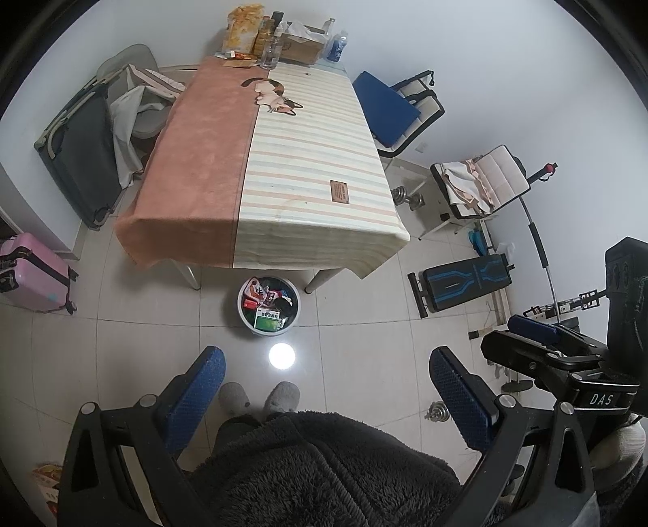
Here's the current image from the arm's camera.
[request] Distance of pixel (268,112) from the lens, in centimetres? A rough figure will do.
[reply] Around 68 centimetres
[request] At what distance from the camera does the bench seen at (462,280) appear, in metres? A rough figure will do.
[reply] Around 1.61 metres
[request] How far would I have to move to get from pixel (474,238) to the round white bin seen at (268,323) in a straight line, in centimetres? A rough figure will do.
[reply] Around 206 centimetres
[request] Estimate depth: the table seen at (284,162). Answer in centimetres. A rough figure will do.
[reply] Around 61 centimetres
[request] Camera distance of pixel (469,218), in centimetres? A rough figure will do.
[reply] Around 147 centimetres
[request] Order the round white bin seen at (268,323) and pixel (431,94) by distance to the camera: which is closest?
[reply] The round white bin seen at (268,323)
